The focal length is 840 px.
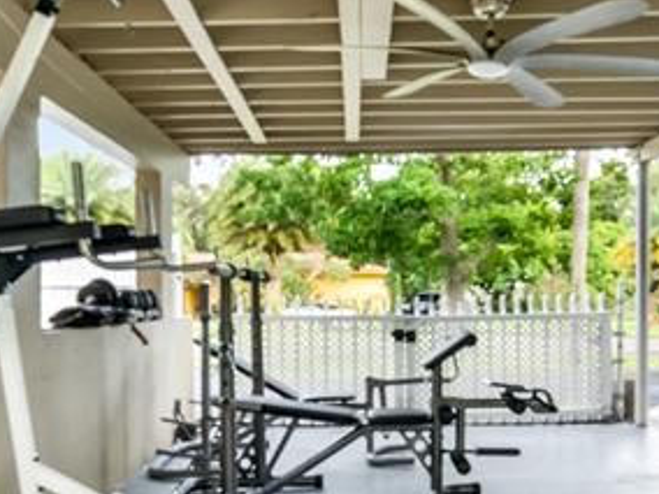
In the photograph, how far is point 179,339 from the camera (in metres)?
7.89

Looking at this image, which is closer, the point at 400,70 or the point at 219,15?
the point at 219,15

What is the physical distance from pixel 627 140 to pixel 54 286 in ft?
17.3

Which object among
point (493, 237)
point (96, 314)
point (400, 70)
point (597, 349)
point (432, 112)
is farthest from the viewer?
point (493, 237)

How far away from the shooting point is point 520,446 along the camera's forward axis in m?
7.03

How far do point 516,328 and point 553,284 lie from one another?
317 inches

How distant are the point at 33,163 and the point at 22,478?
2.22m

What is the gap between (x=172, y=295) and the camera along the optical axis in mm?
7885

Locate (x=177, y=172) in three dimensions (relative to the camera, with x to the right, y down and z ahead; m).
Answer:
(-1.46, -0.69, 8.47)

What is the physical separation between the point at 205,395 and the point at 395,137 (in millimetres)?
4338

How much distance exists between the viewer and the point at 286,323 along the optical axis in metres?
8.77

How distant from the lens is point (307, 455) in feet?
22.7

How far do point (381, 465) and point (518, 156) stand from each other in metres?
8.45

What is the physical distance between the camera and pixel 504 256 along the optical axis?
13.2m

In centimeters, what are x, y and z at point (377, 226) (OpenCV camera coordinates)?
(74, -28, 1254)

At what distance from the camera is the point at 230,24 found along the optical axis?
4.75 meters

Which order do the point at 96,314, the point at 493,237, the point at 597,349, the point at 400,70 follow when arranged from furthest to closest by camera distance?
the point at 493,237
the point at 597,349
the point at 400,70
the point at 96,314

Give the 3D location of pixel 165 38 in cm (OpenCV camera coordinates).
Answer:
(-94, -120, 516)

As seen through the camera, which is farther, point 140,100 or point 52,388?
point 140,100

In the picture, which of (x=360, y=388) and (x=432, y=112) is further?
(x=360, y=388)

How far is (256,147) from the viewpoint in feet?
27.5

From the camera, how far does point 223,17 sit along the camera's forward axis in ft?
15.2

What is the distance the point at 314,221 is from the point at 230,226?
4374mm
